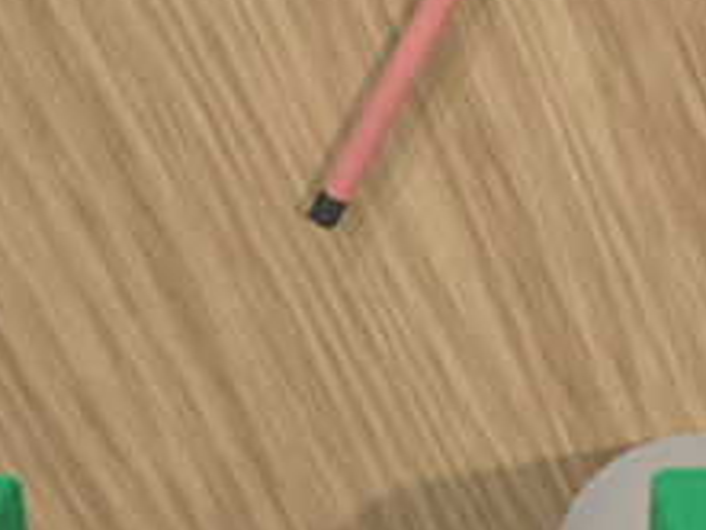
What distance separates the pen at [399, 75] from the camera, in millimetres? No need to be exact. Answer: 301
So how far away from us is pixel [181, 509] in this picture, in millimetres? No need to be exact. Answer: 360
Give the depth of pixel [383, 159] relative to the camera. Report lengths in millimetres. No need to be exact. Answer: 318
